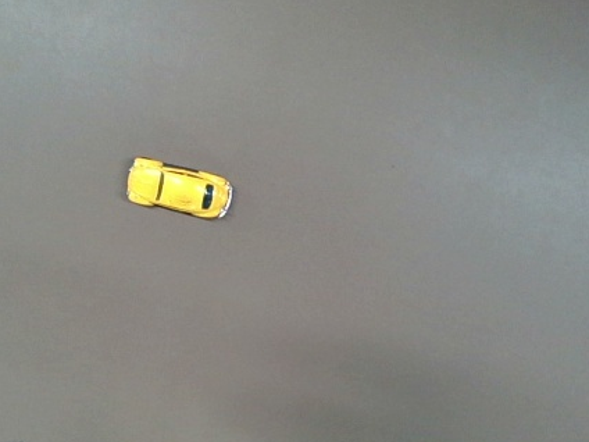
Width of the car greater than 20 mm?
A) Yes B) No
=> A
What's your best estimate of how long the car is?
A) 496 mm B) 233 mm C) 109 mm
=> C
